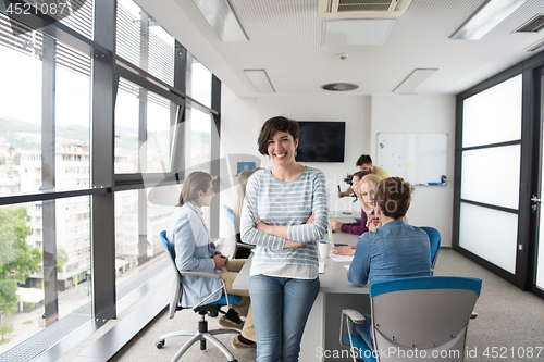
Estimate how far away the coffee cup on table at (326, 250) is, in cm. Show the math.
Opposite edges: (325, 241), (325, 258)
Physical span ≈ 11.8 cm
Apparent span = 258 − 241 = 17 px
Focal length ≈ 310 px
Depth = focal length × physical span ÷ apparent span = 310 × 11.8 ÷ 17 = 215.2 cm
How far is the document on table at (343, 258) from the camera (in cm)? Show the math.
Opposite edges: (329, 257), (352, 259)
Physical span ≈ 15.4 cm
Apparent span = √((352 − 329)² + (259 − 257)²) = 23 px
Depth = focal length × physical span ÷ apparent span = 310 × 15.4 ÷ 23 = 207.6 cm
